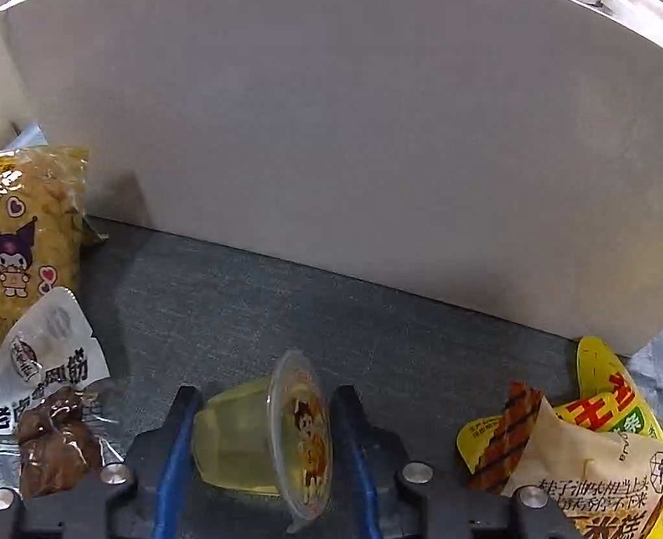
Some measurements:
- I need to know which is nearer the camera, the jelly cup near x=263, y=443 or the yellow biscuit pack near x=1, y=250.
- I'd say the jelly cup.
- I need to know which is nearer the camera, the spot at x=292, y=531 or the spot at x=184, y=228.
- I'd say the spot at x=292, y=531.
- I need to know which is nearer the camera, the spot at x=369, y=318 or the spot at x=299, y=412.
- I'd say the spot at x=299, y=412.
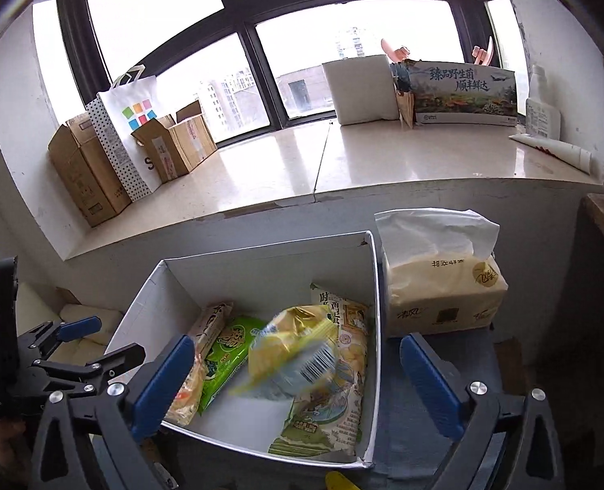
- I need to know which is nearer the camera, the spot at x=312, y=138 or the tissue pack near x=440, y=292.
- I'd say the tissue pack near x=440, y=292.
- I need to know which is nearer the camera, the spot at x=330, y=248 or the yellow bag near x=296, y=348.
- I'd say the yellow bag near x=296, y=348.
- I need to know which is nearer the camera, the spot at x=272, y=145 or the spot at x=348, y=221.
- I'd say the spot at x=348, y=221.
